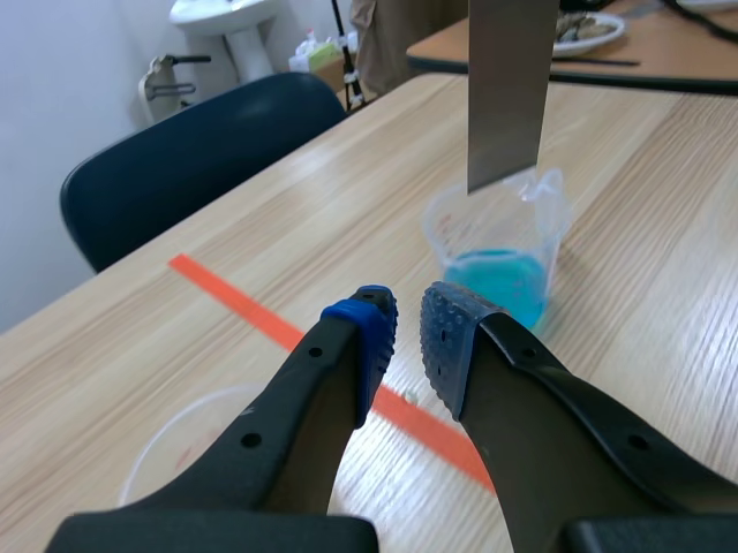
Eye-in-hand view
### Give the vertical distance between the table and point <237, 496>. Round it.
Its height is 21 centimeters.

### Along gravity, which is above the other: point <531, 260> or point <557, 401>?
It's point <557, 401>.

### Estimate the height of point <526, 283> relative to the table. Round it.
It's 5 centimeters up.

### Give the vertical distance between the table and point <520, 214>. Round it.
Its height is 6 centimeters.

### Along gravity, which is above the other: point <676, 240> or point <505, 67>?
It's point <505, 67>.

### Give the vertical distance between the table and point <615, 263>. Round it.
Its height is 0 centimeters.

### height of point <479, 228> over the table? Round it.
Its height is 5 centimeters.

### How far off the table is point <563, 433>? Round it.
It's 20 centimeters up.

